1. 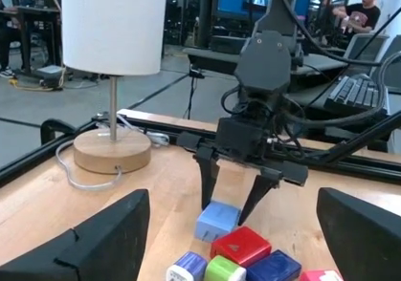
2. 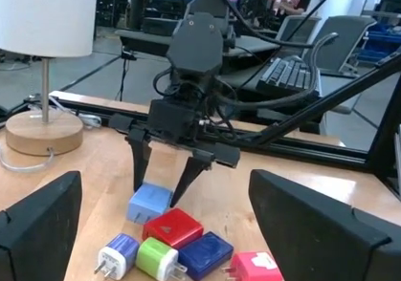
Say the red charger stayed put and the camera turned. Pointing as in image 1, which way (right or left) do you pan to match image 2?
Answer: right
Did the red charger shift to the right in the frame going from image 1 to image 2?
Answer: no
